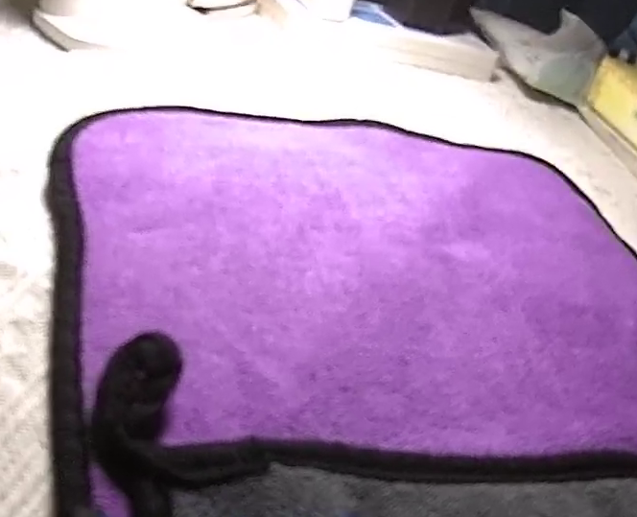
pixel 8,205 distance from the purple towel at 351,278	127 mm
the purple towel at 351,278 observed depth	210 mm
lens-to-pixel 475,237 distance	260 mm
